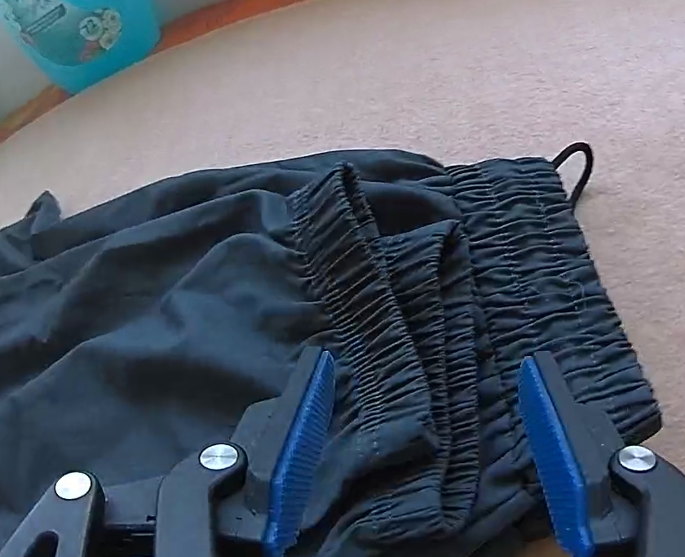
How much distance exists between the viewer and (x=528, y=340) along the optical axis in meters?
0.162

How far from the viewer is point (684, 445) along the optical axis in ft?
0.511

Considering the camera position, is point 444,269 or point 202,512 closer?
point 202,512

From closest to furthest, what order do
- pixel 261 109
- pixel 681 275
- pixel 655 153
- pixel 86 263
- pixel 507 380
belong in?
pixel 507 380
pixel 681 275
pixel 655 153
pixel 86 263
pixel 261 109

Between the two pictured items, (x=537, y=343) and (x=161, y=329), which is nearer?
(x=537, y=343)

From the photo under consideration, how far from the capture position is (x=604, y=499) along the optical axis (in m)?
0.067

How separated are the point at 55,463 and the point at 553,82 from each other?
0.347 m

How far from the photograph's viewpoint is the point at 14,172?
427 mm

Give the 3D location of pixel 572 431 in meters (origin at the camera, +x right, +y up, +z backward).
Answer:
(0.040, -0.028, -0.082)

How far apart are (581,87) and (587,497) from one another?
0.260 m

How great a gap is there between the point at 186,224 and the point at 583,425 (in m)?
0.204

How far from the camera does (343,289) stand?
0.181 m

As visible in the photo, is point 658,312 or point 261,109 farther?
point 261,109

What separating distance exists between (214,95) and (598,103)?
0.271 m

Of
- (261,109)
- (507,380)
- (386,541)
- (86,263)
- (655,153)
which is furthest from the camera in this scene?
(261,109)

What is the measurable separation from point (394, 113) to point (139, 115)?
223 mm

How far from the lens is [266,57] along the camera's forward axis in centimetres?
36.4

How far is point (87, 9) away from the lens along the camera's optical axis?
384 millimetres

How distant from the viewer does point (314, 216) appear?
0.200 metres

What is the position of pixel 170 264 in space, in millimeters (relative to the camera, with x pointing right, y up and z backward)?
(-86, 6, -242)

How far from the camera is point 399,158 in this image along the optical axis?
0.722 ft

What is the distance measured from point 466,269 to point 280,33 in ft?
0.984

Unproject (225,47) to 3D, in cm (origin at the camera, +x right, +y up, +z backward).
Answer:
(-10.5, 19.2, -39.2)
